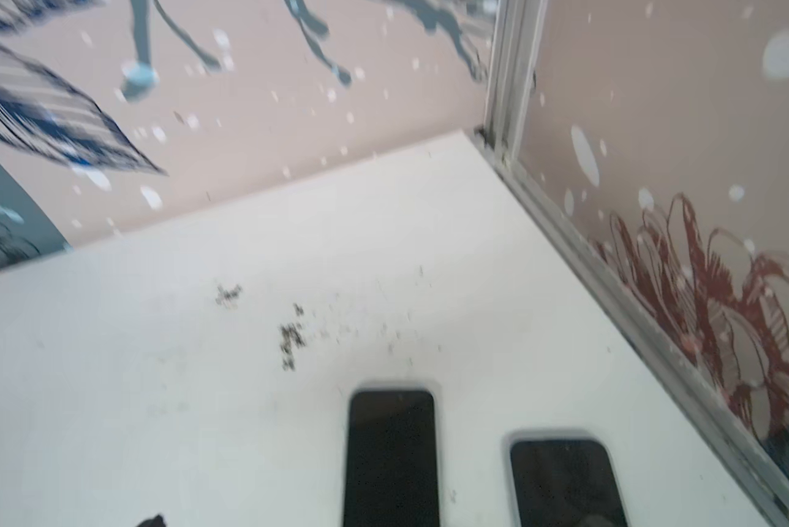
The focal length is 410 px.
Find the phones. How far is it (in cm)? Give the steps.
Position in the image: (388, 500)
Edge pixels: (343, 503), (440, 503)
Apparent size = 440 − 343 = 97 px
Actual size ≈ 7.1 cm
Distance from the camera = focal length × actual size ÷ apparent size = 410 × 7.1 ÷ 97 = 30.0 cm
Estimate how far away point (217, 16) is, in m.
0.398
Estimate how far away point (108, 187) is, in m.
0.477
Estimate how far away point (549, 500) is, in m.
0.292
